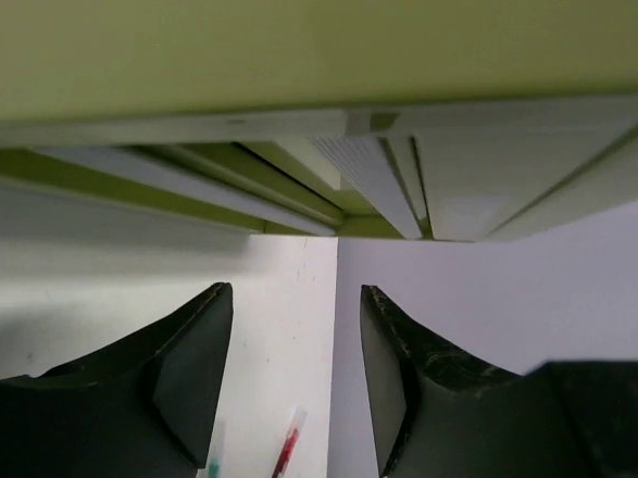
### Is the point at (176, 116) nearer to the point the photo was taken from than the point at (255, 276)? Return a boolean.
true

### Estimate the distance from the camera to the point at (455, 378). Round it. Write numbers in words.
seven centimetres

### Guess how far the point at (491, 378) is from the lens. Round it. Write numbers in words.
seven centimetres

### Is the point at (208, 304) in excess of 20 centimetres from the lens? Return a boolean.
false

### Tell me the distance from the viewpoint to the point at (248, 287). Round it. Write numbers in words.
thirty-five centimetres

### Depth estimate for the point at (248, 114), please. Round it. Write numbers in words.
six centimetres

